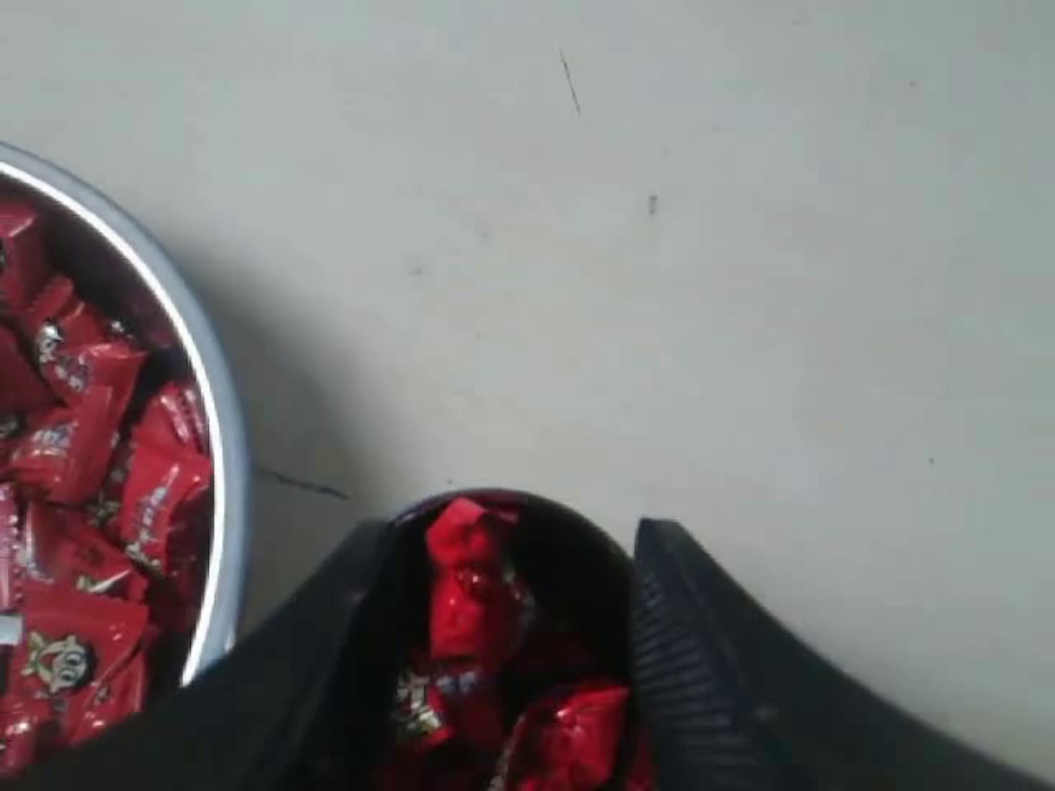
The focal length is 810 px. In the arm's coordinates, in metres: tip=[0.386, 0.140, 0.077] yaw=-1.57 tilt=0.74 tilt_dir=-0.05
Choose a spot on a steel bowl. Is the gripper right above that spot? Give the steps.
Steel bowl: at (101, 248)
Where the gripper would land: (511, 593)
Gap right in the image ≈ -0.106 m
Gap up in the image ≈ 0.090 m
Image right, in the arm's axes = (cos(yaw), sin(yaw)) = (cos(-1.57), sin(-1.57)) = (0.001, -1.000)
Image up, in the arm's axes = (-sin(yaw), cos(yaw)) = (1.000, 0.001)
Move = gap right × image right + gap up × image up = -0.106 × (0.001, -1.000) + 0.090 × (1.000, 0.001) = (0.090, 0.106) m
New position = tip + move = (0.386, 0.140) + (0.090, 0.106) = (0.476, 0.246) m
Length of the move = √(0.090² + 0.106²) = 0.139 m
Lined up (within 0.02 m)? 0.139 ≥ 0.02, so no
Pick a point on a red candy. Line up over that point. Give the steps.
Red candy: at (27, 246)
Where the gripper would land: (511, 593)
Gap right in the image ≈ -0.127 m
Gap up in the image ≈ 0.092 m
Image right, in the arm's axes = (cos(yaw), sin(yaw)) = (cos(-1.57), sin(-1.57)) = (0.001, -1.000)
Image up, in the arm's axes = (-sin(yaw), cos(yaw)) = (1.000, 0.001)
Move = gap right × image right + gap up × image up = -0.127 × (0.001, -1.000) + 0.092 × (1.000, 0.001) = (0.092, 0.127) m
New position = tip + move = (0.386, 0.140) + (0.092, 0.127) = (0.478, 0.267) m
Length of the move = √(0.092² + 0.127²) = 0.157 m
Lined up before the move (within 0.02 m)? 0.157 ≥ 0.02, so no
